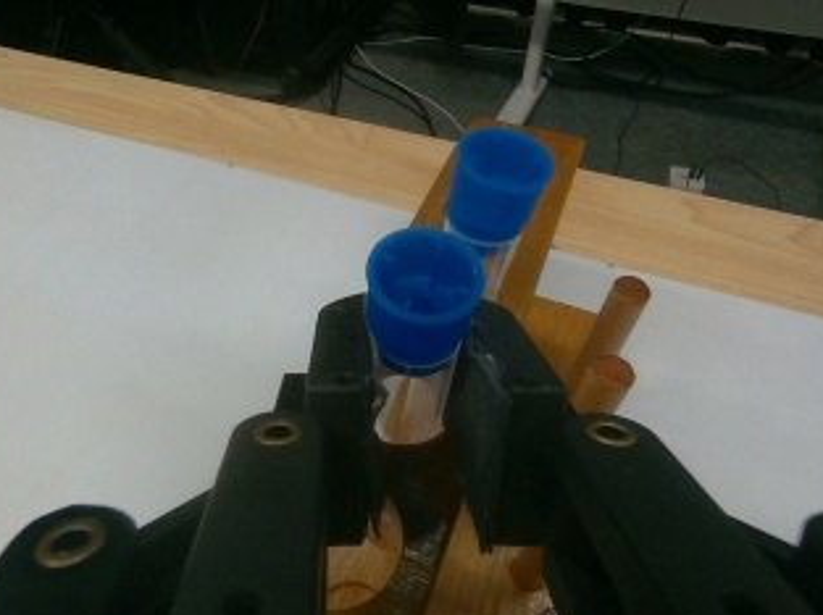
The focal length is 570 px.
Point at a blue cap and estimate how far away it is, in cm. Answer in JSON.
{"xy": [427, 282], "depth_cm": 7.4}
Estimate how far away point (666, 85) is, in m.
1.56
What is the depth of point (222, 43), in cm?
141.3
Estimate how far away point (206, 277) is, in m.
0.26
